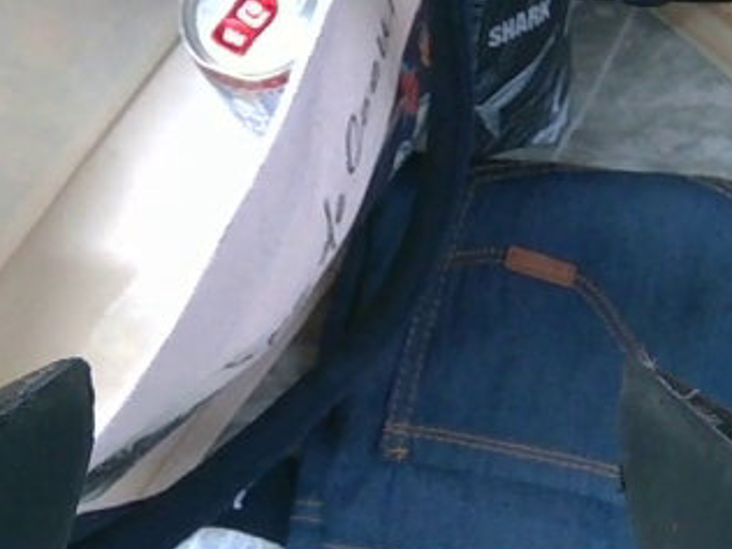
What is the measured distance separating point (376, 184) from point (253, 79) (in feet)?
0.18

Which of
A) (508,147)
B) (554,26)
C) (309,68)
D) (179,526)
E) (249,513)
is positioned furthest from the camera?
(249,513)

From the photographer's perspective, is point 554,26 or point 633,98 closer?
point 554,26

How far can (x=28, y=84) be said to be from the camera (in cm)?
39.7

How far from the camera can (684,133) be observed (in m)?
0.41

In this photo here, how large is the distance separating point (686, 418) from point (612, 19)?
34.7cm

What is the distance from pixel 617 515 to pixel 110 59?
0.983ft

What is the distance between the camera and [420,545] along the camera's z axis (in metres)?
0.36

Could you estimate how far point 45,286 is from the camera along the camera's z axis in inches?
17.00

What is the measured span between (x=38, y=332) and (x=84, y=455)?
30.2 centimetres

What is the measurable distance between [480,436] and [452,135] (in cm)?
14.7

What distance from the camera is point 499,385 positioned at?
365 mm

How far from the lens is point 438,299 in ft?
1.22

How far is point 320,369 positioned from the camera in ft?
0.96

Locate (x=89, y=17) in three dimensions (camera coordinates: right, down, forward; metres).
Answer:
(-0.123, -0.114, 0.405)

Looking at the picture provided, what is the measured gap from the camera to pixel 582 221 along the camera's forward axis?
37.6cm

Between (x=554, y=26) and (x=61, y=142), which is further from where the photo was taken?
(x=61, y=142)

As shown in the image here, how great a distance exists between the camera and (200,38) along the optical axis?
30.5 cm

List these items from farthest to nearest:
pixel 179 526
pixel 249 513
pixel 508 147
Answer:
pixel 249 513 → pixel 508 147 → pixel 179 526

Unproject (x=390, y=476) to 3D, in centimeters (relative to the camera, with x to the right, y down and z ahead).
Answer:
(1.0, 8.1, 36.5)

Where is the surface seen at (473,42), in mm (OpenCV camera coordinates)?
(28, -60, 235)

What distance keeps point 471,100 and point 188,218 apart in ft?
0.69

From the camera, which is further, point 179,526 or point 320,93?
point 179,526
